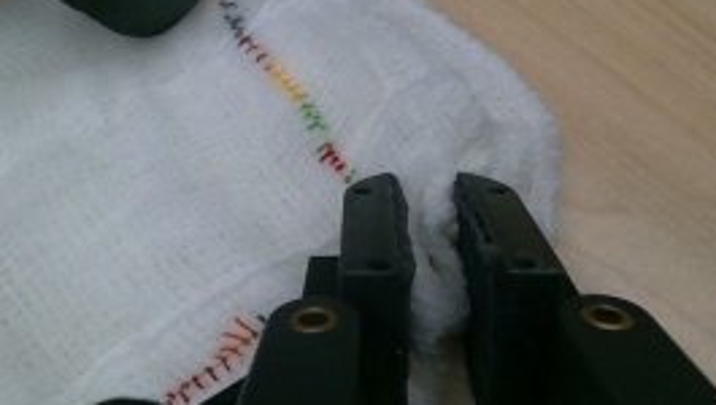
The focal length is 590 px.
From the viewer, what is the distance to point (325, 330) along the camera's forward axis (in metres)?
0.064

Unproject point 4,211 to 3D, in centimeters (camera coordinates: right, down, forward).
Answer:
(-5.8, 0.1, 9.7)

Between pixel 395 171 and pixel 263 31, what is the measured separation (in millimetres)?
42

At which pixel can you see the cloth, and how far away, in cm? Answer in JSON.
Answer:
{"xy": [9, 209], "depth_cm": 9.7}

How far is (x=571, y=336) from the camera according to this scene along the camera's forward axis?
0.208 feet

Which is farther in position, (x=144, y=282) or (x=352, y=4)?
(x=352, y=4)

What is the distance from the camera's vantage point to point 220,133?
0.101m

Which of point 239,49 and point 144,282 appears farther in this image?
point 239,49

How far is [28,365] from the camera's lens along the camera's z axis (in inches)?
3.46

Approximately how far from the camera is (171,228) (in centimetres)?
9.4

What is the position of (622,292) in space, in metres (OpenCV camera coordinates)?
(0.051, 0.017, 0.111)

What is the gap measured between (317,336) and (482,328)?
24 millimetres

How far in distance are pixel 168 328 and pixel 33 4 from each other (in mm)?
80

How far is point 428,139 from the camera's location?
0.096 m

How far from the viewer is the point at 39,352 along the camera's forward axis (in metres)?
0.088

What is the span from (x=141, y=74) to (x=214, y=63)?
0.045ft

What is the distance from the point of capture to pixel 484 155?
97 millimetres

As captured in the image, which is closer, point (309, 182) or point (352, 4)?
point (309, 182)
